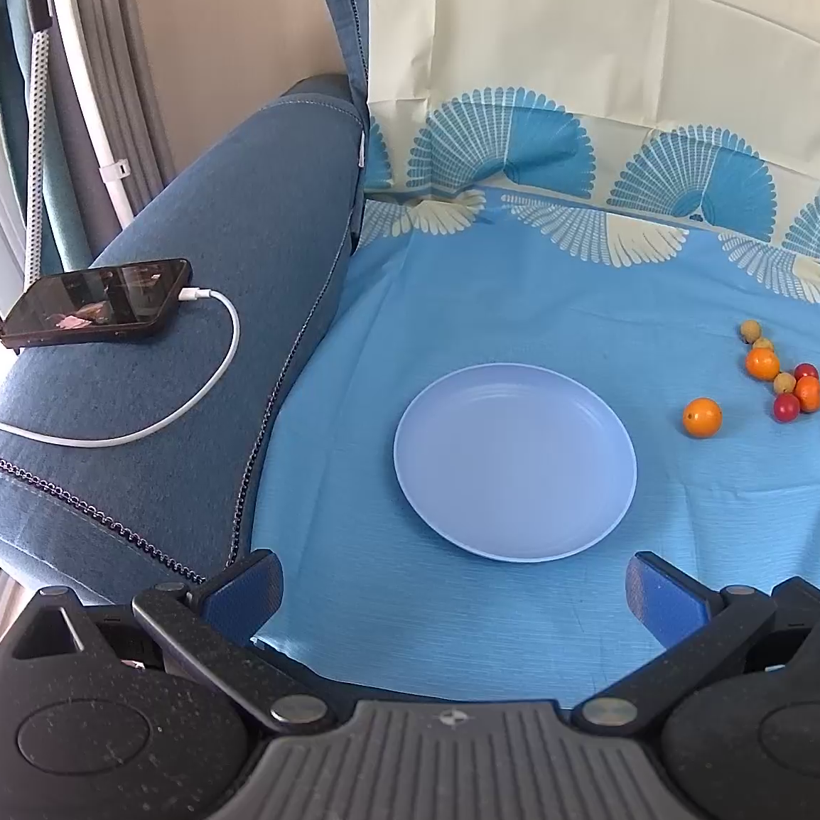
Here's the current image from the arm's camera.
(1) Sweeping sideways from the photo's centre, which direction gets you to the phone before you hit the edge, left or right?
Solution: left
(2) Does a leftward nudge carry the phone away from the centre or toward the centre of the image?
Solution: away from the centre
